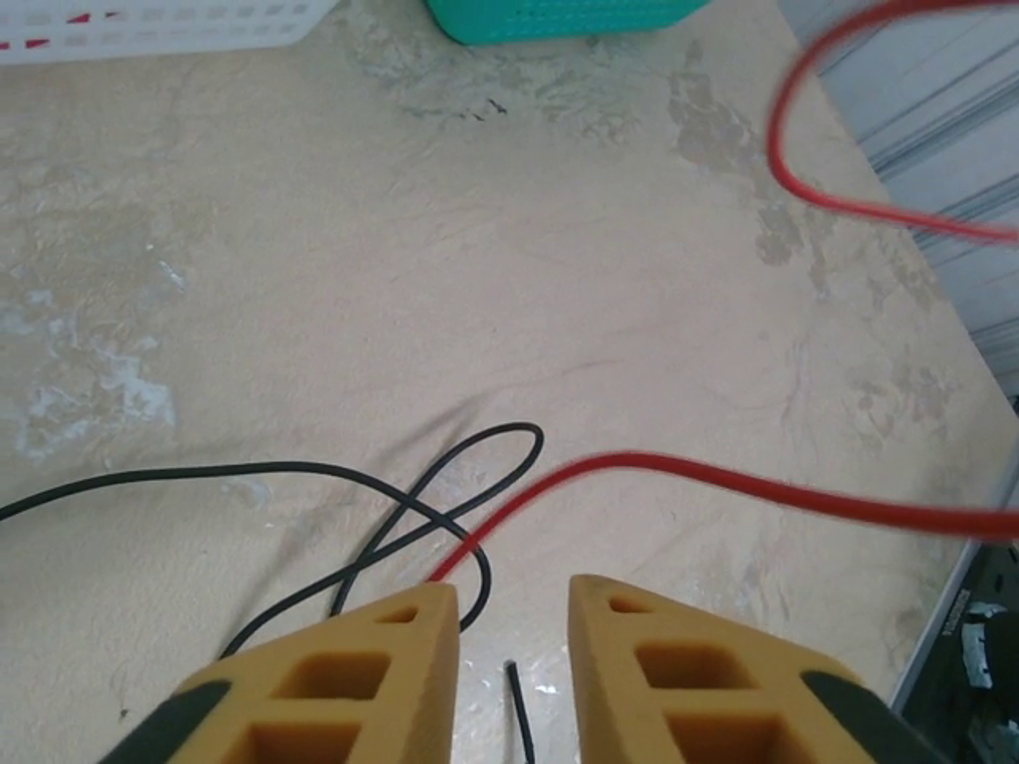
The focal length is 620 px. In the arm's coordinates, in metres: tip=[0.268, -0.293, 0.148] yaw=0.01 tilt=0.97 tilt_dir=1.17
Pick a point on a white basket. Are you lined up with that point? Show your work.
White basket: pixel (40, 31)
Where the gripper would land, going straight down: (298, 621)
Gap right in the picture ≈ -0.106 m
Gap up in the picture ≈ 0.161 m
Picture right, in the arm's axes = (cos(yaw), sin(yaw)) = (cos(0.01), sin(0.01)) = (1.000, 0.010)
Picture up, in the arm's axes = (-sin(yaw), cos(yaw)) = (-0.010, 1.000)
Move = gap right · picture right + gap up · picture up = -0.106 · (1.000, 0.010) + 0.161 · (-0.010, 1.000) = (-0.108, 0.160) m
Goal = tip + move = (0.268, -0.293) + (-0.108, 0.160) = (0.160, -0.133) m
Distance to move = √((-0.108)² + 0.160²) = 0.193 m
Lined up (within 0.02 m)? 0.193 ≥ 0.02, so no
